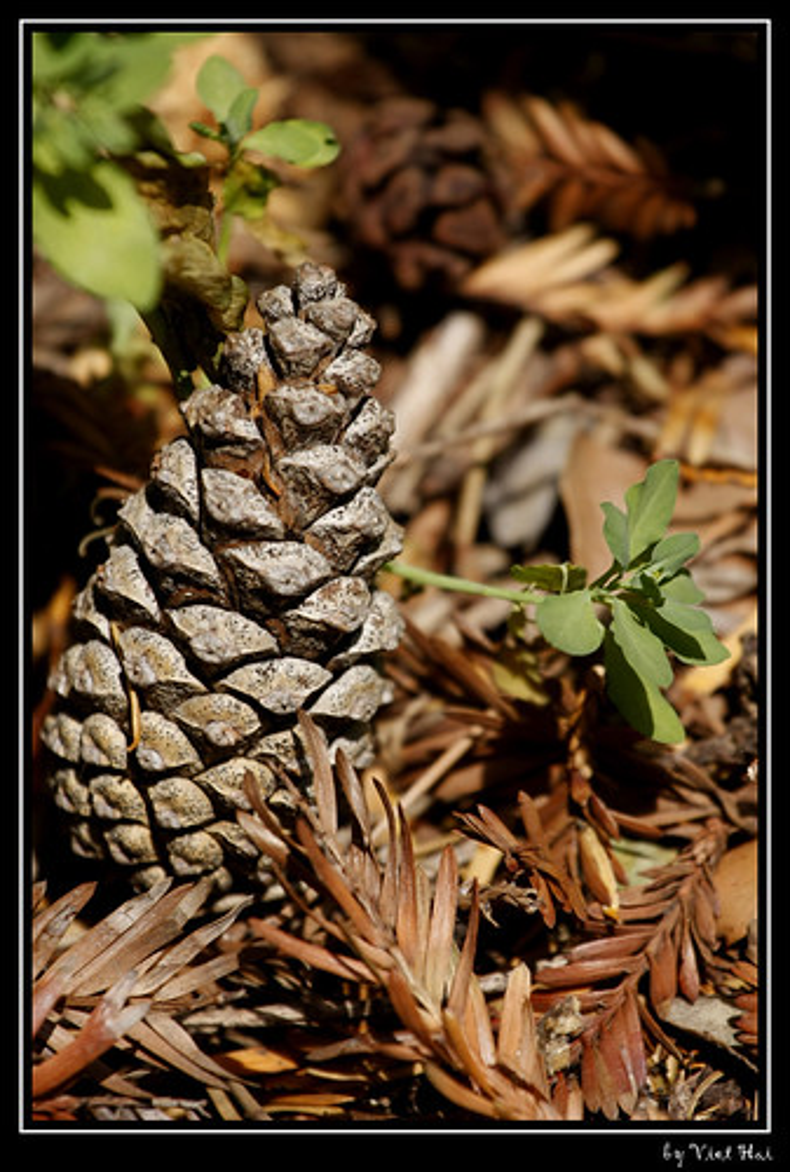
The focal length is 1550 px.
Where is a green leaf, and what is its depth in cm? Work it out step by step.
Position in the image: (99, 233)
Edge pixels: (50, 176), (155, 301)
Size in pixels = √((155 − 50)² + (301 − 176)²) = 163 px
Real size ≈ 1.8 cm
Distance = focal length × real size / size in pixels = 1550 × 1.8 / 163 = 17.1 cm
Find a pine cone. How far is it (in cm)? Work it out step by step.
Position in the image: (235, 603)
Edge pixels: (137, 884), (343, 289)
Size in pixels = √((343 − 137)² + (884 − 289)²) = 630 px
Real size ≈ 8.1 cm
Distance = focal length × real size / size in pixels = 1550 × 8.1 / 630 = 19.9 cm
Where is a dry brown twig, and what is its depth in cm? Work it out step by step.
Position in the image: (404, 948)
Edge pixels: (254, 788), (540, 1116)
Size in pixels = √((540 − 254)² + (1116 − 788)²) = 435 px
Real size ≈ 5.3 cm
Distance = focal length × real size / size in pixels = 1550 × 5.3 / 435 = 18.9 cm
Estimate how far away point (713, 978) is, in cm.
21.1
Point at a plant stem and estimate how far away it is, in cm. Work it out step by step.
Position in the image: (460, 584)
Edge pixels: (383, 568), (537, 601)
Size in pixels = √((537 − 383)² + (601 − 568)²) = 157 px
Real size ≈ 2.3 cm
Distance = focal length × real size / size in pixels = 1550 × 2.3 / 157 = 22.7 cm
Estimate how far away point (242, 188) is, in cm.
22.2
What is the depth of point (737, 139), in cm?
29.9
